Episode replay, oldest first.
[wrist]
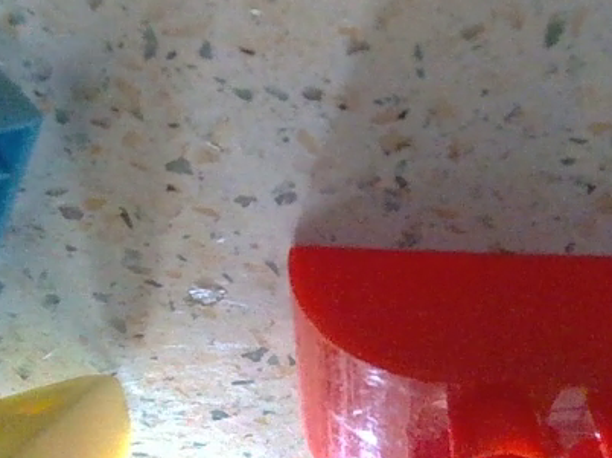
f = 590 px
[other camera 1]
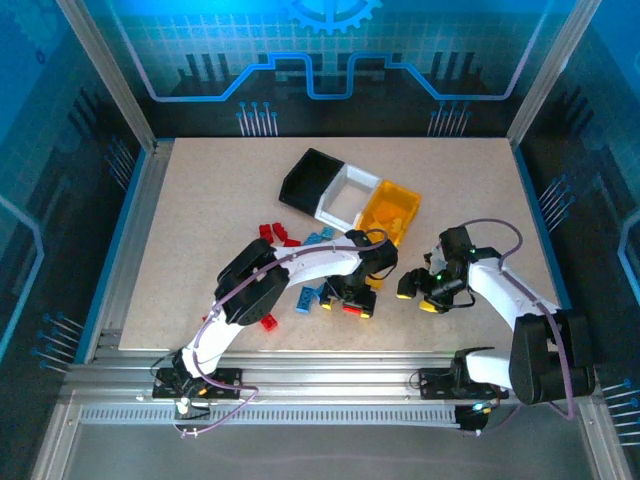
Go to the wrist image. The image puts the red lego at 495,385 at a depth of 5.8cm.
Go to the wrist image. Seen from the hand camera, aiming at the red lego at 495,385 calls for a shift up.
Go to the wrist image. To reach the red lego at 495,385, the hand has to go right.
